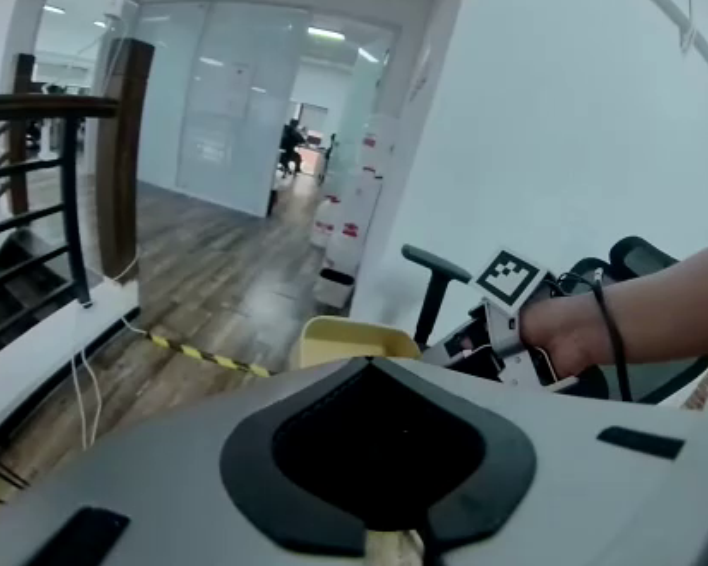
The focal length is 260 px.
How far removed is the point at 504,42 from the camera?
50.0 centimetres

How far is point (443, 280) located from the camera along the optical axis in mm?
732

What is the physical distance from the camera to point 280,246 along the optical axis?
7.771ft

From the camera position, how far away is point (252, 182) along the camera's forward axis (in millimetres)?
2675

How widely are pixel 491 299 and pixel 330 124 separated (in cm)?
390.3

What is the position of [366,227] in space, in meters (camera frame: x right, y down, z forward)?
(0.089, -0.417, 1.918)

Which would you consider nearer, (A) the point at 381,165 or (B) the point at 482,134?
(B) the point at 482,134

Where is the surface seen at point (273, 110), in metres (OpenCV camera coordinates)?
(-0.882, -1.782, 2.294)

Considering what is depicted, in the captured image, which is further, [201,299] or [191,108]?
[191,108]

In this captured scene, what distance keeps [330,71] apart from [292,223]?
214.2 centimetres

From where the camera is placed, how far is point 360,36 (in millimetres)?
2045

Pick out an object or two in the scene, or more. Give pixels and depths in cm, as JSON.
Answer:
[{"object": "yellow dish", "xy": [352, 338], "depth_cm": 32.8}]

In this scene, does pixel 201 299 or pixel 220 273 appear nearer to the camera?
pixel 201 299

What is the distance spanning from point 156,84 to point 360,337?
3.870 meters

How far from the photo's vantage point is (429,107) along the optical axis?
645 mm

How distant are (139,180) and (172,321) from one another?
2785 millimetres

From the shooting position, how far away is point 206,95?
2.222m

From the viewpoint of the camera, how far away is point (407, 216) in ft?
2.616
